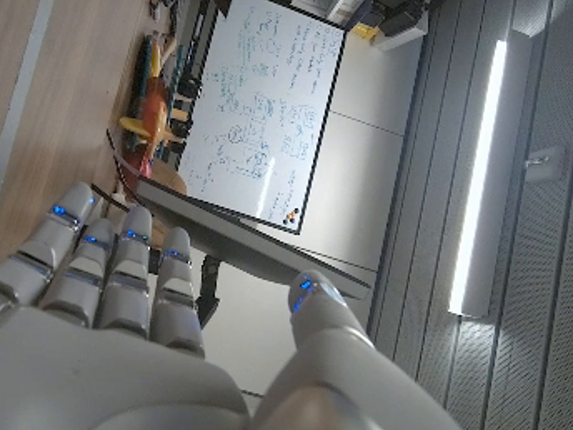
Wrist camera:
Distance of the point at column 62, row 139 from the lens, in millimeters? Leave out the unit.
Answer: 293
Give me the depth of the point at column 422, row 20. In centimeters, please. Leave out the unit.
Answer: 254.5
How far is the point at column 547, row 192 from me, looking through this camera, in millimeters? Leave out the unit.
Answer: 1777
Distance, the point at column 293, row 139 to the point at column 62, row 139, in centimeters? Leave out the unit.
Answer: 192.6
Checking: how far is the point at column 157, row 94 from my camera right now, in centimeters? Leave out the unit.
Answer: 80.2
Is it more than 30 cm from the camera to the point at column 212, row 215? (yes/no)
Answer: Yes
